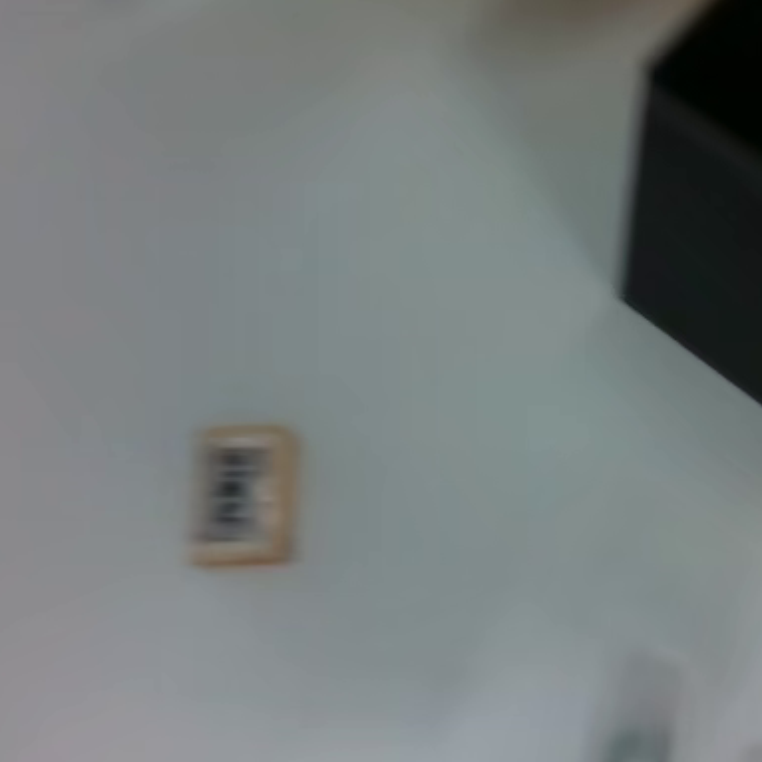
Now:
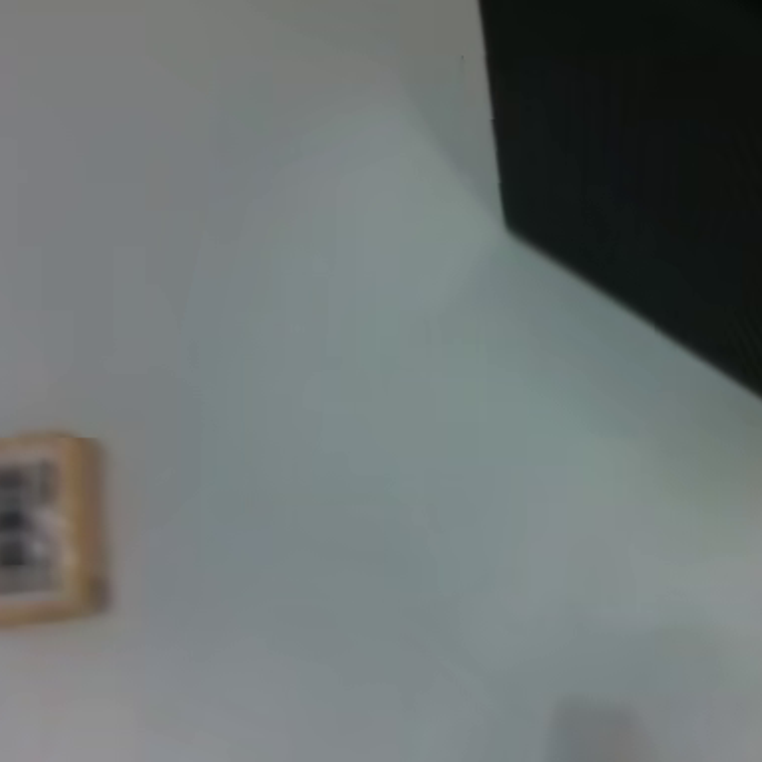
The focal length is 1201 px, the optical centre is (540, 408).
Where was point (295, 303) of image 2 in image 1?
[447, 338]
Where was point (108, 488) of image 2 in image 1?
[300, 469]
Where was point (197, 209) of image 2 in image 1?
[378, 261]
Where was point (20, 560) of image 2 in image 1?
[236, 518]
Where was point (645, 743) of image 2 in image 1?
[694, 695]
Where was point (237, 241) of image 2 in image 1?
[407, 288]
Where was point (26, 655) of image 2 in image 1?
[233, 590]
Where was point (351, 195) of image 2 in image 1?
[495, 258]
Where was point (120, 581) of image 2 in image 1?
[305, 541]
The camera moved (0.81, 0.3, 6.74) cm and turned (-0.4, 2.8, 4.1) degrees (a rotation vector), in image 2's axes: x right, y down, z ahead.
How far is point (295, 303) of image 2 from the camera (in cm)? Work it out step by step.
In image 1: (447, 338)
Lens distortion: small
With the camera's turn undone = (447, 338) rotated by (0.4, -2.8, -4.1) degrees = (383, 338)
Shift in x = 383 − 295 = 88 px
Pixels from centre = 383 − 540 = -157 px
Depth = (focal length × move right − pixels from centre × move ahead) ÷ shift = (1201 × 0.81 − (-157) × 6.74) ÷ 88 = (972.81 − (-1058.18)) ÷ 88 = 2030.99 ÷ 88 = 23.1 cm
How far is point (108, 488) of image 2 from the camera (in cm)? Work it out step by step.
In image 1: (300, 469)
Lens distortion: small
With the camera's turn undone = (300, 469) rotated by (0.4, -2.8, -4.1) degrees = (243, 481)
Shift in x = 243 − 108 = 135 px
Pixels from centre = 243 − 540 = -297 px
Depth = (focal length × move right − pixels from centre × move ahead) ÷ shift = (1201 × 0.81 − (-297) × 6.74) ÷ 135 = (972.81 − (-2001.78)) ÷ 135 = 2974.59 ÷ 135 = 22.0 cm
